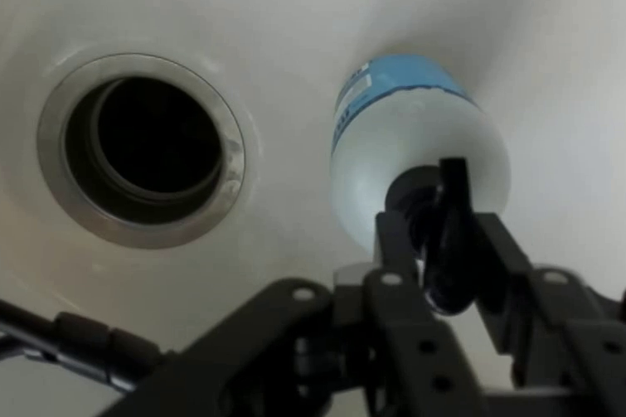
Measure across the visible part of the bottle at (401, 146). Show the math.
Physical size ≈ 5.9 cm
Edges: (329, 168), (487, 120)
Apparent size = √((487 - 329)² + (168 - 120)²) = 165 px
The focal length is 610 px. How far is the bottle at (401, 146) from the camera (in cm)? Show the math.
Depth = focal length × physical size / apparent size = 610 × 5.9 / 165 = 21.8 cm
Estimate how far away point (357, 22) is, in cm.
31.1
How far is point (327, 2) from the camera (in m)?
0.31
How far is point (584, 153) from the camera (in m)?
0.34
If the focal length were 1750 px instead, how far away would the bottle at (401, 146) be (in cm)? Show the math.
Depth = focal length × physical size / apparent size = 1750 × 5.9 / 165 = 62.6 cm
